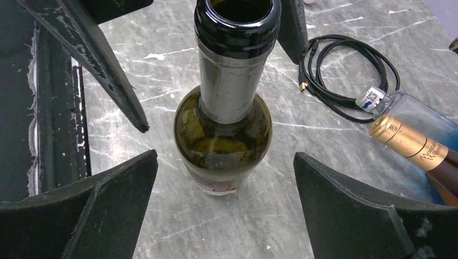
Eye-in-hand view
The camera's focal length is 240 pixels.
From the camera's viewpoint, does the gold cap located at [391, 133] sit closer or farther than the dark green wine bottle? farther
Keeping the smaller gold label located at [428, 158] where it is, which way must the dark green wine bottle be moved to reach it, right or left? right
In the picture, is the dark green wine bottle further left or further right than the gold cap located at [391, 133]? left
